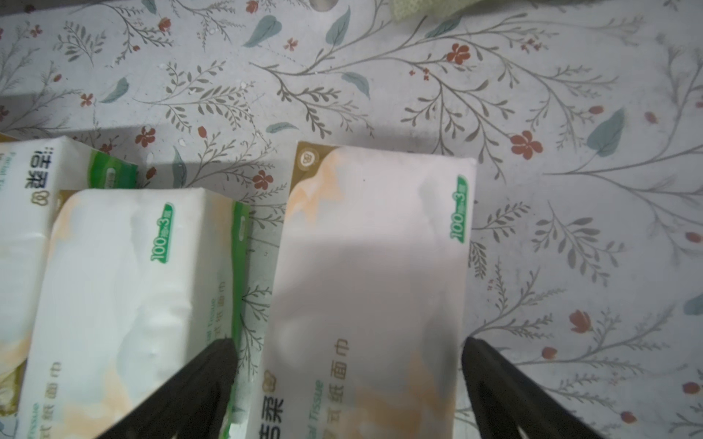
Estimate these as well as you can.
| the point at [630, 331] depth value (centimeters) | 14 |
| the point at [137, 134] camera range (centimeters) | 20 |
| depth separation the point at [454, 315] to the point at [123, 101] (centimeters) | 11 |
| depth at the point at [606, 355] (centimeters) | 14 |
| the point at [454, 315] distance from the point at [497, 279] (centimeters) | 8 |
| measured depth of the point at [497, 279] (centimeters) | 15 |
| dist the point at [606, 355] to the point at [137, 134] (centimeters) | 35 |
